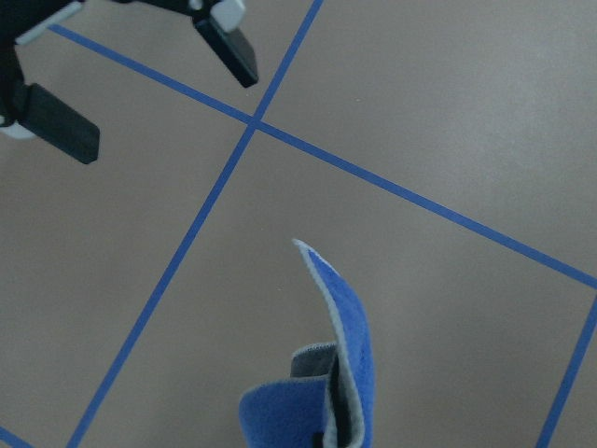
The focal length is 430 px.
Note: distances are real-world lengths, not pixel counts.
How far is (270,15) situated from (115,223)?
29.2 centimetres

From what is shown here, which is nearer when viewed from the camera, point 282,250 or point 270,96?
point 282,250

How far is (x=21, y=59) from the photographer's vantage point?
1.640ft

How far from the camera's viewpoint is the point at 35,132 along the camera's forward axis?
236 mm

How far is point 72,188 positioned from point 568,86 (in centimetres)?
54.9

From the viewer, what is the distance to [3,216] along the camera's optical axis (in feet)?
1.530

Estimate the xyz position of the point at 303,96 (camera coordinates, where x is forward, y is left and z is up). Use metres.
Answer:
(0.476, -0.004, 0.139)

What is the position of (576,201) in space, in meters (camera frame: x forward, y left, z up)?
(0.443, -0.284, 0.022)

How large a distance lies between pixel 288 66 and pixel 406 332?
12.30 inches

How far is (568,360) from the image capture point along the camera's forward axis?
0.415 meters

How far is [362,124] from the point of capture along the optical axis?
1.535ft

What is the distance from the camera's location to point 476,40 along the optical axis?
18.88 inches

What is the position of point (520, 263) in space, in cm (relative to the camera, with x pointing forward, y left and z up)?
(43.4, -22.3, -4.1)

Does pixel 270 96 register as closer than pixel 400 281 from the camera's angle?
No

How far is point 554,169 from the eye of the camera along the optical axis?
1.475 ft

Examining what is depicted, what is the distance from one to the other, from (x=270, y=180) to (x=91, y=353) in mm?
253

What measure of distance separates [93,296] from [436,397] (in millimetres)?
358

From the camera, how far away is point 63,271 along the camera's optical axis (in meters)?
0.453

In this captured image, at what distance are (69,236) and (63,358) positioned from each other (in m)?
0.125

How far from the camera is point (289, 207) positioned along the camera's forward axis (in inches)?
17.89

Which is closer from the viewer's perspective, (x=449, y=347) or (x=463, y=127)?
(x=449, y=347)
